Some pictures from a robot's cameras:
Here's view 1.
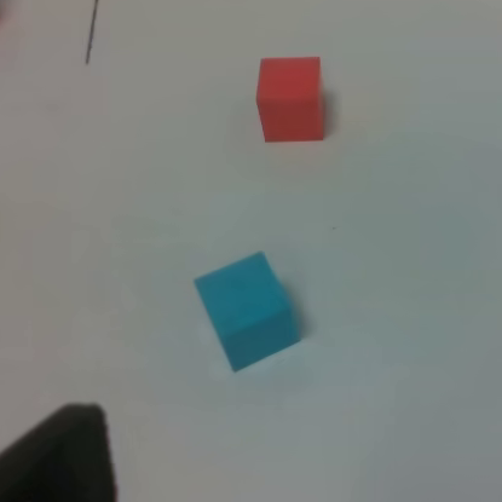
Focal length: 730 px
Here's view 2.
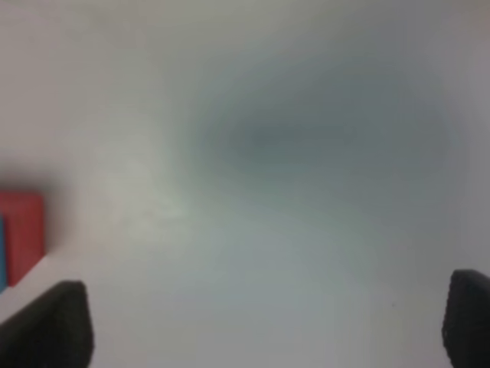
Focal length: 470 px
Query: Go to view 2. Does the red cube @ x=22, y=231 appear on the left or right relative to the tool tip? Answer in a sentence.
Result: Relative to my fingers, the red cube @ x=22, y=231 is on my left.
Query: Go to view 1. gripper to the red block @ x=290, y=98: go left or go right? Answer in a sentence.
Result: For alignment with the red block @ x=290, y=98, the direction of travel is left.
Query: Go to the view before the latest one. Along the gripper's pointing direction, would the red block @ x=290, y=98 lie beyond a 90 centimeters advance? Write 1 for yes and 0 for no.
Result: 0
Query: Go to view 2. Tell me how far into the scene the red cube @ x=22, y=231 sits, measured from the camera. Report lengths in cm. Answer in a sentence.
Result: The camera sees the red cube @ x=22, y=231 at a depth of 23.9 centimeters.
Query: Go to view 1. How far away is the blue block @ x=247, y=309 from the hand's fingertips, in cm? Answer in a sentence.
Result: The blue block @ x=247, y=309 lies roughly 26.2 centimeters from the fingertips.
